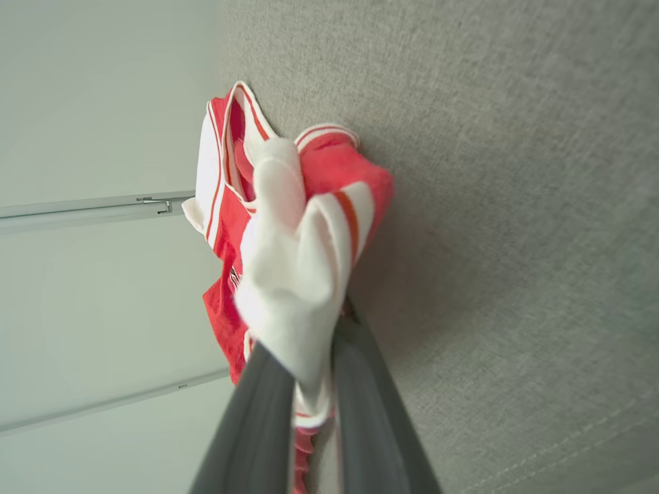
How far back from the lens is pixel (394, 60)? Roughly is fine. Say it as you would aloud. eleven centimetres
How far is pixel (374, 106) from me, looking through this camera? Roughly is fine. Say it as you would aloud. thirteen centimetres
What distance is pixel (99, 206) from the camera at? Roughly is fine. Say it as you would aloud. sixty-five centimetres
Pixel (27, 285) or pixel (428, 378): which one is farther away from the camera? pixel (27, 285)
